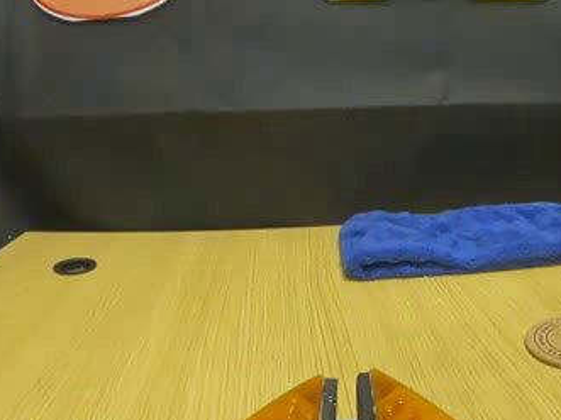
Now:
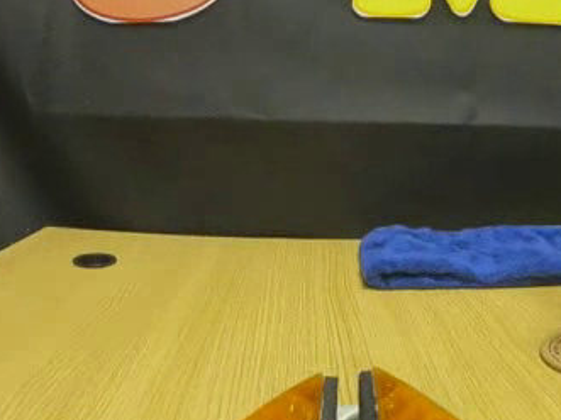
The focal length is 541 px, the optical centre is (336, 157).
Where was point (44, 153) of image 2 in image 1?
[16, 158]
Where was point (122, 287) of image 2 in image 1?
[106, 291]
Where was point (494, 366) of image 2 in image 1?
[478, 359]
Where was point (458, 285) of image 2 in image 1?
[440, 272]
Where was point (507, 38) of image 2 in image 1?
[478, 14]
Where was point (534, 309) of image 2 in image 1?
[518, 294]
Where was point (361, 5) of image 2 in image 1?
out of view
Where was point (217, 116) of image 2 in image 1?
[187, 109]
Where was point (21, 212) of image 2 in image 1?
out of view
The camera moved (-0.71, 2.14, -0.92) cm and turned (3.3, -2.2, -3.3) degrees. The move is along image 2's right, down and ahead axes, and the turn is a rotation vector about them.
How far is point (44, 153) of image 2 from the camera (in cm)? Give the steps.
Same point in image 1: (16, 158)
Lens distortion: too large to triangulate
Depth by eye ≈ 70.8 cm
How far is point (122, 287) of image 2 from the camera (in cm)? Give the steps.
Same point in image 1: (106, 291)
Lens distortion: too large to triangulate
Depth by eye ≈ 50.7 cm
